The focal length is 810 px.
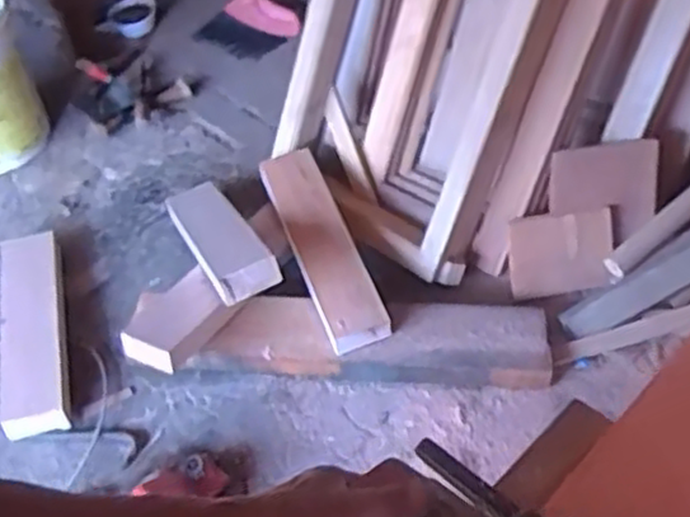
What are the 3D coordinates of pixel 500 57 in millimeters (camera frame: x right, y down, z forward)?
(321, -414, 1696)

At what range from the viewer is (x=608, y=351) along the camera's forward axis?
1.573m

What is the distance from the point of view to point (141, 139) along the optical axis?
2.047m

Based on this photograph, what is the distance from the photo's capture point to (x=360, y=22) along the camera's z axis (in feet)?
6.032

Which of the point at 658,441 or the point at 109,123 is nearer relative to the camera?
the point at 658,441

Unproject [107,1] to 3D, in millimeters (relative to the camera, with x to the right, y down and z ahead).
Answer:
(-685, -740, 2373)

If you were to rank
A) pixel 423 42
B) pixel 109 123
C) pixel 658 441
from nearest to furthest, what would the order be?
1. pixel 658 441
2. pixel 423 42
3. pixel 109 123

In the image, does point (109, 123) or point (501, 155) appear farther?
point (109, 123)

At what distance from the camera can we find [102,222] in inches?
75.09

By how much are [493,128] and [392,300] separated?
0.413 meters

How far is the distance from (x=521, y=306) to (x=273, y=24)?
1090mm

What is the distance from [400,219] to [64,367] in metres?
0.756

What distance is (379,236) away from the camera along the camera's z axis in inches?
67.72

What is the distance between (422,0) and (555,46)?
0.986 feet

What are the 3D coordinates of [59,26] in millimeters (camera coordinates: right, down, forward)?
(-836, -679, 2404)

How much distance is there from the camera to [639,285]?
158.3 centimetres

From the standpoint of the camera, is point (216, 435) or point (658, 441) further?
point (216, 435)

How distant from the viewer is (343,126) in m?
1.900

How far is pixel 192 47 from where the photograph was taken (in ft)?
7.597

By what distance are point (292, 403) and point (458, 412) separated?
32.2cm

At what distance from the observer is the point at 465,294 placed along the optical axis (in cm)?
167.4

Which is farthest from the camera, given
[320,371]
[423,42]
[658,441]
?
[423,42]

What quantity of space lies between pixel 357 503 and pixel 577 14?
4.351 feet
